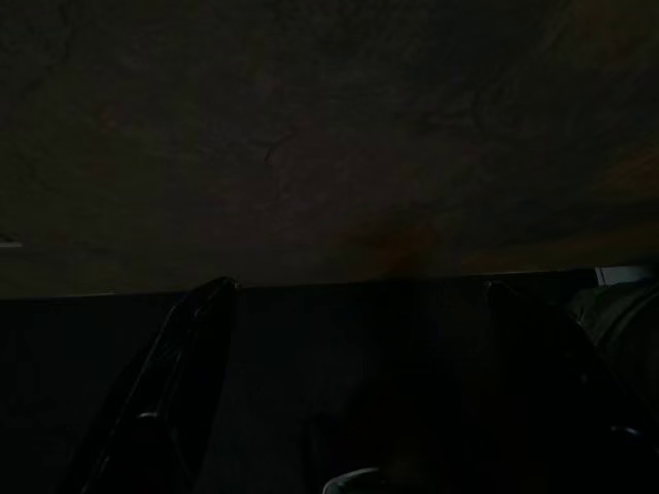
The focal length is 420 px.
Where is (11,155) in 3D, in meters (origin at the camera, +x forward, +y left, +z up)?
(0.237, 0.184, 0.051)

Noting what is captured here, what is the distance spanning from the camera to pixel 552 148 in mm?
279

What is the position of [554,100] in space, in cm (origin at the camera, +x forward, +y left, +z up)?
(22.4, -12.0, 7.8)

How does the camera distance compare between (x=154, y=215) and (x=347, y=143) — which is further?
(x=154, y=215)

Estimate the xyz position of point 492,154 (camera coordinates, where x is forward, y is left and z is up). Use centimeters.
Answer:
(28.0, -10.8, 6.1)

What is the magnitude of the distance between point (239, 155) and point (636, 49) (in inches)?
8.32

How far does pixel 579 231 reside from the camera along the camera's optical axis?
490mm

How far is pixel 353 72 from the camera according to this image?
7.53 inches

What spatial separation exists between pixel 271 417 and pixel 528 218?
1.640 feet

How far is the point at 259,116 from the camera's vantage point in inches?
8.60

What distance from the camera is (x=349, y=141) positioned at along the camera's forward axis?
25.0 centimetres

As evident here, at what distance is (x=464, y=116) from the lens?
9.19 inches

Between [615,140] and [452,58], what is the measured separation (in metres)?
0.160

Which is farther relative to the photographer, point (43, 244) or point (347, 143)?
point (43, 244)

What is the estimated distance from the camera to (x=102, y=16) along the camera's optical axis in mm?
152

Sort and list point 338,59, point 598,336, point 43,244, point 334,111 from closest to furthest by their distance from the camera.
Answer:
point 338,59, point 334,111, point 43,244, point 598,336

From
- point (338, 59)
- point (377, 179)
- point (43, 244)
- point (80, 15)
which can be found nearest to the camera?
point (80, 15)

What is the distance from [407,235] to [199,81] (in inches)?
11.79

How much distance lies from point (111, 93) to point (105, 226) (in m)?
0.196

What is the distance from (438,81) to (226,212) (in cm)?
20.6

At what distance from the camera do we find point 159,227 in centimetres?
36.7

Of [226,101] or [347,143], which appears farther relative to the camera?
[347,143]

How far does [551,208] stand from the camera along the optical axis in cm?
39.6
